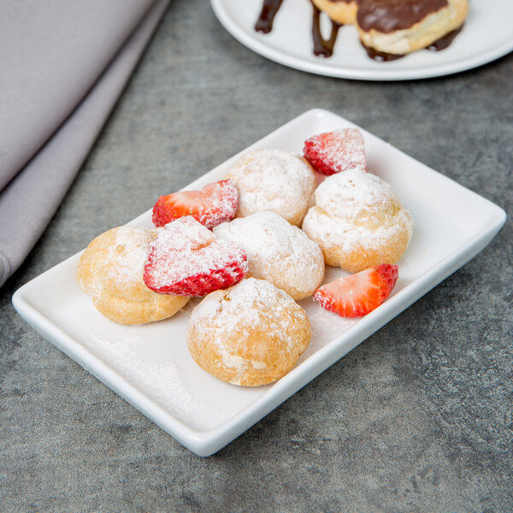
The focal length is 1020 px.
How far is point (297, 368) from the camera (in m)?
0.407
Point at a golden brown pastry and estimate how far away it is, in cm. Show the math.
Pixel: (248, 333)
Edges: (187, 338), (309, 328)
Span in the image = √((309 - 187)² + (338 - 328)²) = 122 px
Physical span ≈ 4.9 cm
Distance from the camera = focal length × physical span / span in the image = 1020 × 4.9 / 122 = 41.0 cm
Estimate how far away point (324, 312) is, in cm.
44.9
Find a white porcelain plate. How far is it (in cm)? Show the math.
Pixel: (163, 342)
Edges: (91, 373), (488, 202)
Span in the image = √((488 - 91)² + (373 - 202)²) = 432 px
Physical span ≈ 18.6 cm
Distance from the camera = focal length × physical span / span in the image = 1020 × 18.6 / 432 = 43.9 cm
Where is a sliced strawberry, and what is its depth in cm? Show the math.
Pixel: (192, 261)
Edges: (148, 258), (247, 263)
Span in the image = √((247 - 148)² + (263 - 258)²) = 99 px
Physical span ≈ 4.1 cm
Distance from the camera = focal length × physical span / span in the image = 1020 × 4.1 / 99 = 42.2 cm
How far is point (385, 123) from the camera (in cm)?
59.3
